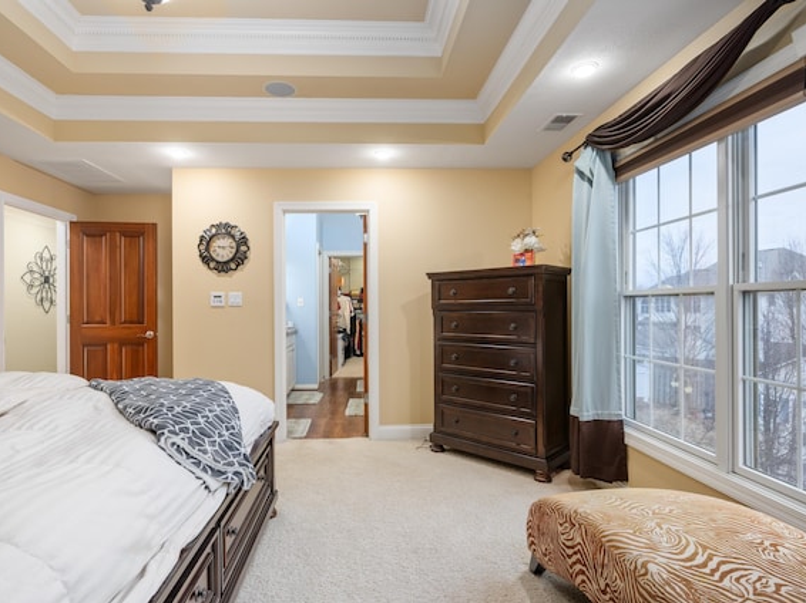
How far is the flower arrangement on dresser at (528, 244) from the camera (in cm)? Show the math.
Edge pixels: (526, 228), (526, 265)
Physical size ≈ 27.2 cm
Size in the image = 265 - 228 = 37 px
Focal length ≈ 400 px
Depth = focal length * physical size / size in the image = 400 * 27.2 / 37 = 294.1 cm
